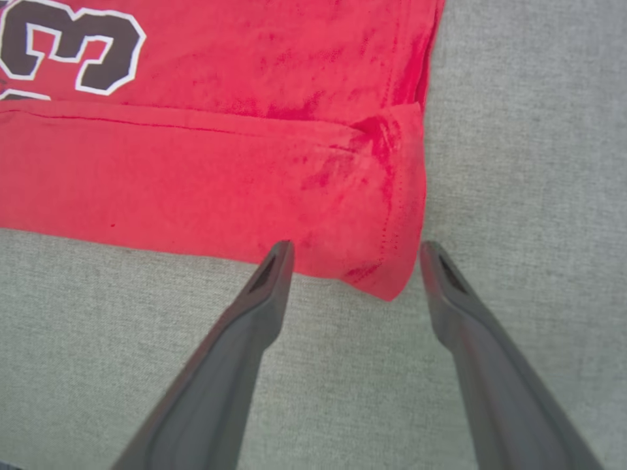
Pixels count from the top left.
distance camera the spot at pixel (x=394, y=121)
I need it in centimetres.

It's 12.9 centimetres away.

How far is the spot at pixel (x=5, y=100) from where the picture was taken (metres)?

Around 0.175 metres.

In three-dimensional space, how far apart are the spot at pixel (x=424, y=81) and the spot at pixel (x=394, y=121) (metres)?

They're about 0.030 metres apart.

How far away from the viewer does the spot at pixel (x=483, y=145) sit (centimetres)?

13.6 centimetres from the camera.

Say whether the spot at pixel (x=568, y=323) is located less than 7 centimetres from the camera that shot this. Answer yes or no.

no

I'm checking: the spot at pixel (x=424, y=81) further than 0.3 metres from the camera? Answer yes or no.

no

